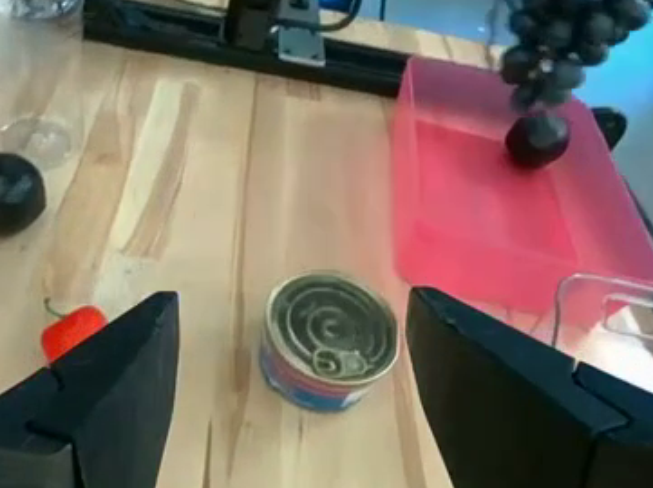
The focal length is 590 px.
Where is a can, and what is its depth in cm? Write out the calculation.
Pixel: (333, 337)
Edges: (328, 273), (328, 411)
Size in the image = 411 - 273 = 138 px
Actual size ≈ 8.6 cm
Distance from the camera = focal length * actual size / size in the image = 590 * 8.6 / 138 = 36.8 cm
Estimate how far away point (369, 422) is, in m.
0.370
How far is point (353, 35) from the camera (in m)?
0.722
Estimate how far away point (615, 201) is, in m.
0.487
